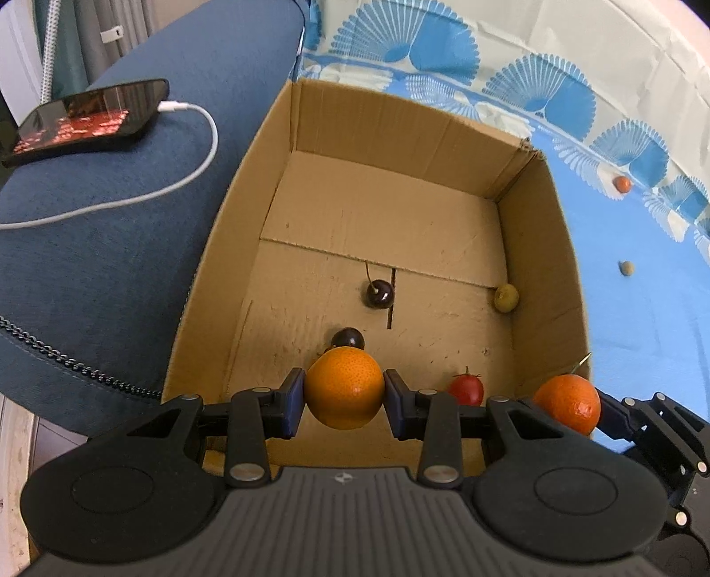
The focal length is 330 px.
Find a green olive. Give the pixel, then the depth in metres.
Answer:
[507,297], 0.302 metres

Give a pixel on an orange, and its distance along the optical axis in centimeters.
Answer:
(344, 387), 12.4 centimeters

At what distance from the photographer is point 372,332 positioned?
0.292 metres

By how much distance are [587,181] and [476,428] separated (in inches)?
25.41

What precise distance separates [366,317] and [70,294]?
0.782ft

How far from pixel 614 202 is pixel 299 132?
2.029ft

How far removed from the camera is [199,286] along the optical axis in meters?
0.180

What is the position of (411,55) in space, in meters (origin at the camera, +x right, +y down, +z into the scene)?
(0.118, -0.435, 0.473)

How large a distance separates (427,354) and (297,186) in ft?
0.714

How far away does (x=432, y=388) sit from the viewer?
10.96 inches

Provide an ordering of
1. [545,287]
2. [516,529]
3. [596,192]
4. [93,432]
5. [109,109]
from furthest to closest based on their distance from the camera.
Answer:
[596,192] > [545,287] > [109,109] > [93,432] > [516,529]

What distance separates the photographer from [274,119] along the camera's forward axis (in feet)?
0.839

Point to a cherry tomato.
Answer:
[466,389]

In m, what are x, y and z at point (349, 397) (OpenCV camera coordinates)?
(0.001, 0.039, 0.123)

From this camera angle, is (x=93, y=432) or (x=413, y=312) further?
(x=413, y=312)

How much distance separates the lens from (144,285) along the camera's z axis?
0.630ft

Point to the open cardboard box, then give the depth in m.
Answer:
(546, 248), 0.277 m

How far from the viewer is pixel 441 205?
36.3cm

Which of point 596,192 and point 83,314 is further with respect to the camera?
point 596,192

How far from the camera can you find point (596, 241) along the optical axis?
0.432m

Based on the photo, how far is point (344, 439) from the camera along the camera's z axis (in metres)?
0.251

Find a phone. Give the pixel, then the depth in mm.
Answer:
(89, 116), 167 mm
